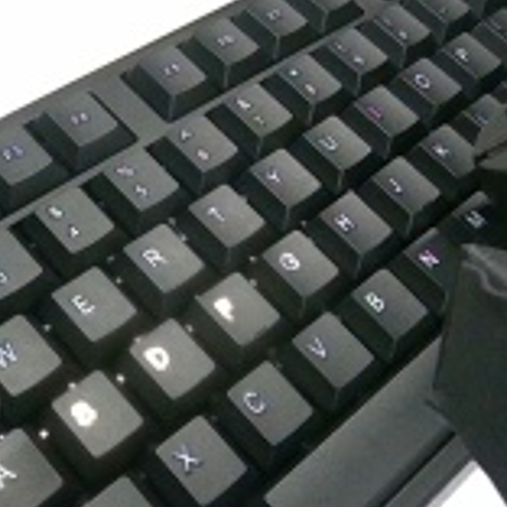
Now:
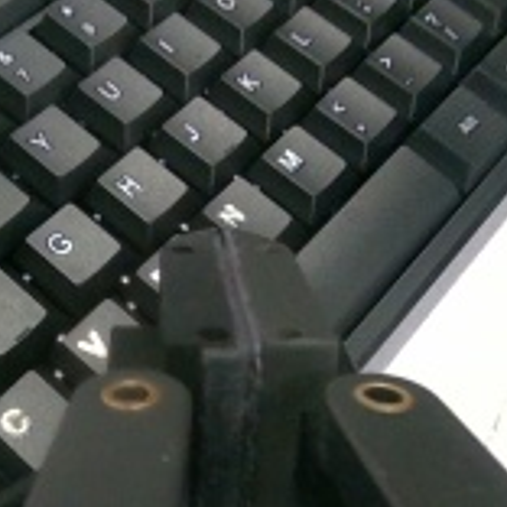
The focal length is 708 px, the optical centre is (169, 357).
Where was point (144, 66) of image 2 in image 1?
[356, 125]
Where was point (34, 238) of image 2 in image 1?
[268, 255]
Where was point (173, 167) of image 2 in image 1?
[376, 212]
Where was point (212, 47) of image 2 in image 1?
[412, 117]
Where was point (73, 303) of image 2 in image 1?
[297, 313]
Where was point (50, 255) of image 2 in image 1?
[281, 269]
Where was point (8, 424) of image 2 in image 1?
[247, 402]
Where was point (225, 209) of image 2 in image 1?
[423, 252]
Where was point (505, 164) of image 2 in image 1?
out of view
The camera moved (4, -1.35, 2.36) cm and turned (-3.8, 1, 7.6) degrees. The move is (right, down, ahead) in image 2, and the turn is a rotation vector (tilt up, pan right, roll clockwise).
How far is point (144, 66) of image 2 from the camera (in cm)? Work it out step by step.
Same point in image 1: (356, 125)
Lens distortion: small
Without the rotation = (356, 125) rotated by (3.8, -1, -7.6) degrees = (311, 50)
Disparity in x = 311 - 144 = 167 px
Pixels from centre = 311 - 169 = 142 px
Depth = (focal length × move right - pixels from centre × move ahead) / disparity = (708 × 4 - 142 × 2.36) / 167 = (2832 - 335.12) / 167 = 2496.88 / 167 = 15.0 cm
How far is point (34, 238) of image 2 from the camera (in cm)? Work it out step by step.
Same point in image 1: (268, 255)
Lens distortion: small
Without the rotation = (268, 255) rotated by (3.8, -1, -7.6) degrees = (239, 195)
Disparity in x = 239 - 34 = 205 px
Pixels from centre = 239 - 169 = 70 px
Depth = (focal length × move right - pixels from centre × move ahead) / disparity = (708 × 4 - 70 × 2.36) / 205 = (2832 - 165.2) / 205 = 2666.8 / 205 = 13.0 cm
